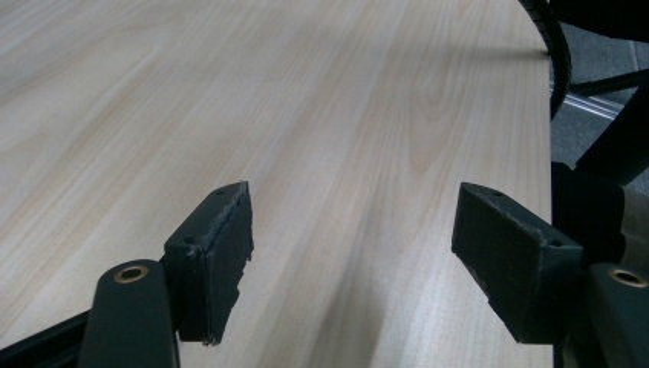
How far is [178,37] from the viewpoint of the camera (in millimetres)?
194

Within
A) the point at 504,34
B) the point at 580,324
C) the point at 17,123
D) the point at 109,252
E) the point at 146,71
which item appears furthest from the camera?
the point at 504,34

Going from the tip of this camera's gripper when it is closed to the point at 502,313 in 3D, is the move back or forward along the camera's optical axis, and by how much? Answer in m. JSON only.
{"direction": "back", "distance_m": 0.034}

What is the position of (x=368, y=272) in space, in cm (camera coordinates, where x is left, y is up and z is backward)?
(-1.8, -3.7, -14.0)

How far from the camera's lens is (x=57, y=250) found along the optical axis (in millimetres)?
128

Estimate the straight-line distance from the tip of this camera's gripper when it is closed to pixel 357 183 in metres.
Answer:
0.048

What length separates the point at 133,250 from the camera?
0.132 meters

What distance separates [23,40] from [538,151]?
28.8 centimetres

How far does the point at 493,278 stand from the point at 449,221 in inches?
2.95

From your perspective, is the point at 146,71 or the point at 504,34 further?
the point at 504,34

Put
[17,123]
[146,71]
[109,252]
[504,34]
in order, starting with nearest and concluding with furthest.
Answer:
1. [109,252]
2. [17,123]
3. [146,71]
4. [504,34]

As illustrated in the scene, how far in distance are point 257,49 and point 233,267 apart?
0.154 m

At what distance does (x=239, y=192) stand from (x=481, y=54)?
8.12 inches

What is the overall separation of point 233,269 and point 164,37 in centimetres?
16.9

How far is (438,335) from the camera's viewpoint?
13.1 centimetres

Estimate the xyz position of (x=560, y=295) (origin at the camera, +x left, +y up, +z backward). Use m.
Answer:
(-0.049, -0.023, -0.069)

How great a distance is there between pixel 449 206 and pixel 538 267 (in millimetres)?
94

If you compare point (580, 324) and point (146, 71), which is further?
point (146, 71)

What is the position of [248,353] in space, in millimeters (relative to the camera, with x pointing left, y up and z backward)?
(27, -61, -119)

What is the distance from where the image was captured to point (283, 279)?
134 mm

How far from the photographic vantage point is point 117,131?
158mm

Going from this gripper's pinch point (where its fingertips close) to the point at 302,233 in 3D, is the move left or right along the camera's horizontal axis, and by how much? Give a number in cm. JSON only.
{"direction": "left", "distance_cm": 1.9}

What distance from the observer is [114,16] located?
0.196m

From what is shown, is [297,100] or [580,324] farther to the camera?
[297,100]

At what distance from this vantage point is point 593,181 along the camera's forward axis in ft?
0.934

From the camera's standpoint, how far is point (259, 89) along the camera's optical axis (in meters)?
0.182

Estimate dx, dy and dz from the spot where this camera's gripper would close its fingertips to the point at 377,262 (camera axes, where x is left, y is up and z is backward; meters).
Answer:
(-0.013, -0.026, -0.029)
